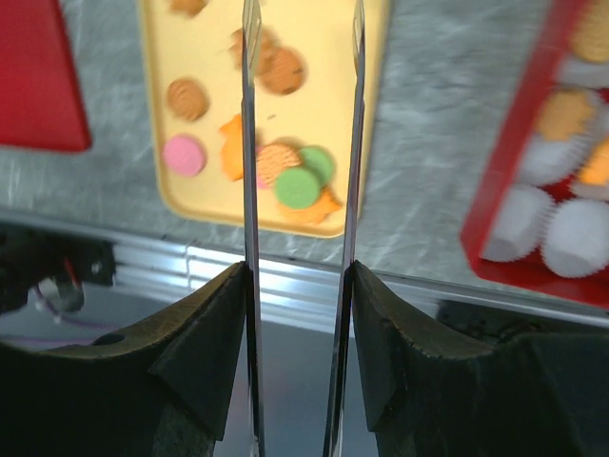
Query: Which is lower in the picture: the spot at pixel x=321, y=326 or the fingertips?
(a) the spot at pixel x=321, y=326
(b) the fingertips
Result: a
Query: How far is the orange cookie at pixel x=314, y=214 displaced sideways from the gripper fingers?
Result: Right by 6 mm
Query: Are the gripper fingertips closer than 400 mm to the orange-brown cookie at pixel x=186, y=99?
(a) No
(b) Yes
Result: b
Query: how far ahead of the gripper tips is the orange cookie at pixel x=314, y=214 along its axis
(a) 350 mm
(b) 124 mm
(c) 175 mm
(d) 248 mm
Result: c
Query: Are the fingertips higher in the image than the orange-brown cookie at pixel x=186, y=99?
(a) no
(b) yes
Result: a
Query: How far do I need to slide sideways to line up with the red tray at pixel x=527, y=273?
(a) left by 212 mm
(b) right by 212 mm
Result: b
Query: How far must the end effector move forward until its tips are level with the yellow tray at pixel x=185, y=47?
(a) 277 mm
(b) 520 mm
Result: a
